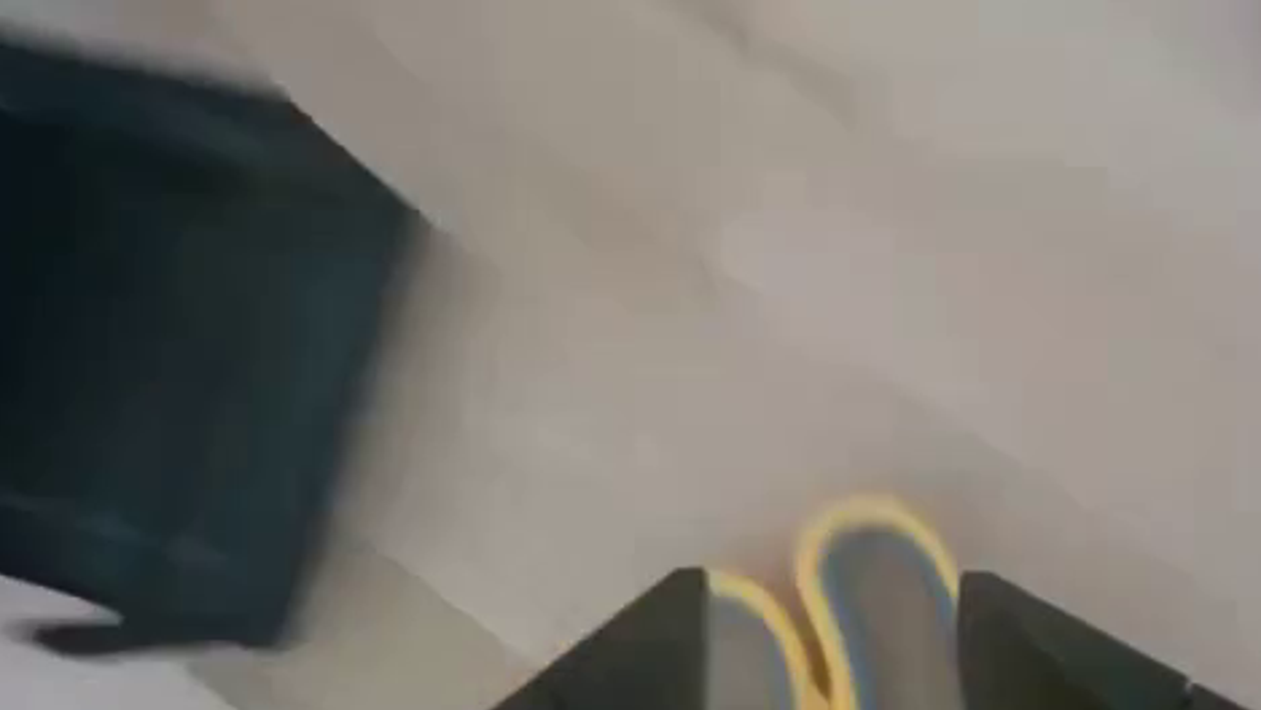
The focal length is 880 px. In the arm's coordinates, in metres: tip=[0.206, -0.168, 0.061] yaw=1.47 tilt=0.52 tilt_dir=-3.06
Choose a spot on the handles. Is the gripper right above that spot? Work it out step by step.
Handles: at (845, 708)
Going straight down, the gripper lands at: (848, 618)
Offset right in the picture ~ -0.001 m
Offset up in the picture ~ -0.017 m
Picture right, in the arm's axes = (cos(yaw), sin(yaw)) = (cos(1.47), sin(1.47)) = (0.101, 0.995)
Picture up, in the arm's axes = (-sin(yaw), cos(yaw)) = (-0.995, 0.101)
Move = offset right * picture right + offset up * picture up = -0.001 * (0.101, 0.995) + (-0.017) * (-0.995, 0.101) = (0.017, -0.003) m
Goal = tip + move = (0.206, -0.168) + (0.017, -0.003) = (0.223, -0.171) m
Length of the move = sqrt(0.017**2 + (-0.003)**2) = 0.017 m
Lined up (within 0.02 m)? 0.017 < 0.02, so yes
